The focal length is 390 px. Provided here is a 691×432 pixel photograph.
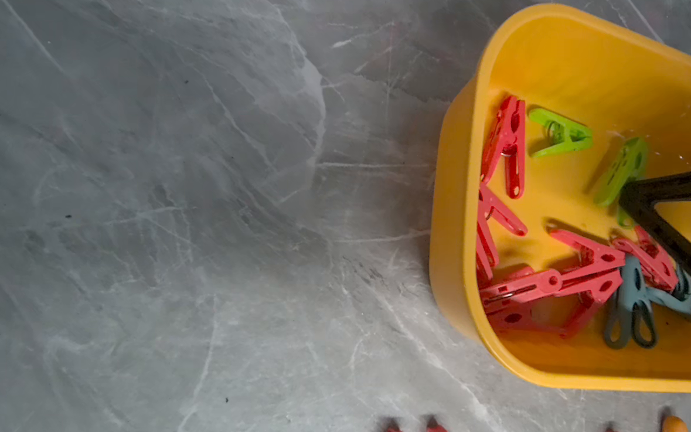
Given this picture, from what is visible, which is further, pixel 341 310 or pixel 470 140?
pixel 341 310

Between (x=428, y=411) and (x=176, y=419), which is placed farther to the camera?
(x=428, y=411)

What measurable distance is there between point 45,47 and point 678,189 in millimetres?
314

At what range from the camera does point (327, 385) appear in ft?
0.66

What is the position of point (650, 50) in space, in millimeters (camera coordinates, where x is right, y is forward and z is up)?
(157, 186, 80)

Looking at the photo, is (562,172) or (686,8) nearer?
(562,172)

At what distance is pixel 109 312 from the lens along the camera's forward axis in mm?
187

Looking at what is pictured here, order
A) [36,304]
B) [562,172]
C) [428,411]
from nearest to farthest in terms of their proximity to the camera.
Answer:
[36,304] → [428,411] → [562,172]

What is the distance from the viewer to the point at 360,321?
0.21 meters

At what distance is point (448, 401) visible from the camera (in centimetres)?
21.1

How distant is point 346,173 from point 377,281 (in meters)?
0.06

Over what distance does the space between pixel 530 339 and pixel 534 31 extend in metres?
0.15

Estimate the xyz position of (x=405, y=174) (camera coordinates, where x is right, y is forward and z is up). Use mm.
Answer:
(35, 222, 21)

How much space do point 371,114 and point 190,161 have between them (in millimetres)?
94

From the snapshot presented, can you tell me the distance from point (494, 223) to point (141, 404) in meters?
0.20

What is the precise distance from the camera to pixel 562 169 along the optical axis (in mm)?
241

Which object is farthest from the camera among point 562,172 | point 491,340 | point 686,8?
point 686,8

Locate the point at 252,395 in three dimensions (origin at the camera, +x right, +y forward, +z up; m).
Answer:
(-0.043, 0.193, -0.081)

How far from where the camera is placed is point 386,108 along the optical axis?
0.23 m

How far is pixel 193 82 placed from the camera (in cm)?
20.6

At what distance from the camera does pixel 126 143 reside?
0.20 m

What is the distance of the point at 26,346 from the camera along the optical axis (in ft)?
0.59

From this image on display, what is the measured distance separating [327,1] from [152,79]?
9.7 centimetres
